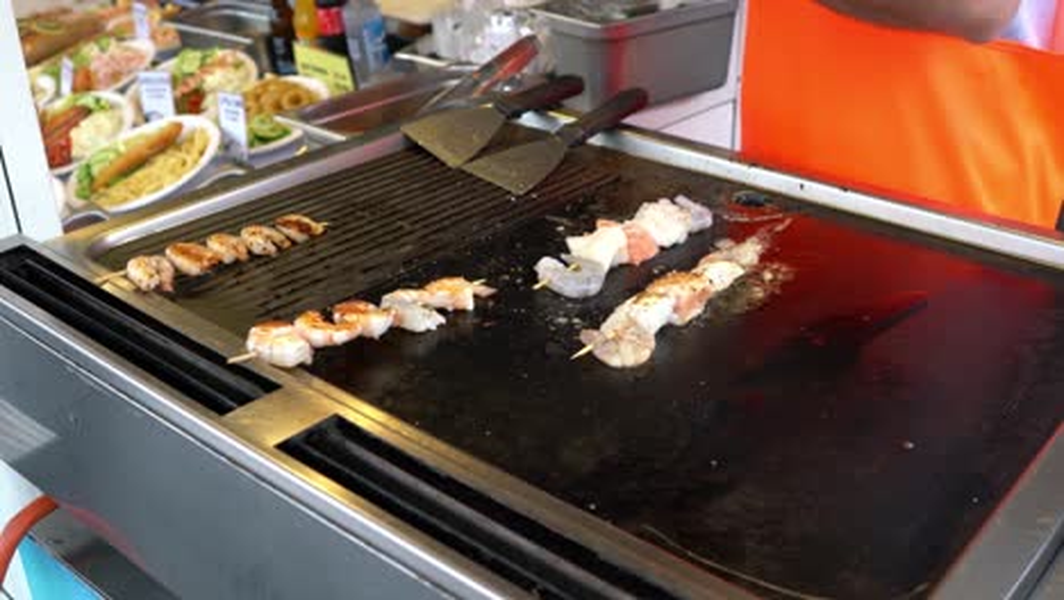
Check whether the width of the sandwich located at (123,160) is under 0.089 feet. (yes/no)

no

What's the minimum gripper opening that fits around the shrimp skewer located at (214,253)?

roughly 0.1 feet

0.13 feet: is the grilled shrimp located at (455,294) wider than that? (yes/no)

no

